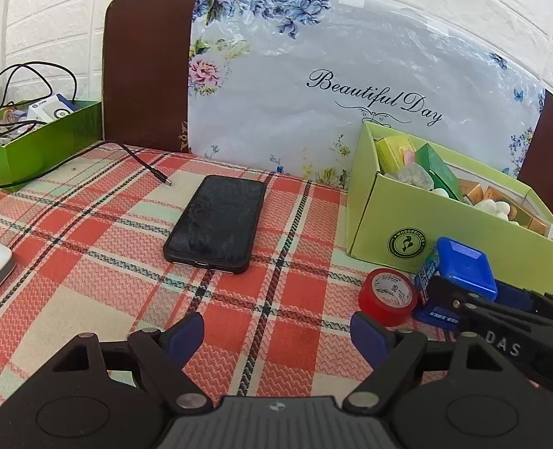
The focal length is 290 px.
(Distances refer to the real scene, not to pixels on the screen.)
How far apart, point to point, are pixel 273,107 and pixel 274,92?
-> 2 centimeters.
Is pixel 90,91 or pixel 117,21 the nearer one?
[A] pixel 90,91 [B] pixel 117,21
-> B
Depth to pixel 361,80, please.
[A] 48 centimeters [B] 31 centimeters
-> B
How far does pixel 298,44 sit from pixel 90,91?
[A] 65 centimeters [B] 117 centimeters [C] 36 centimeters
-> C
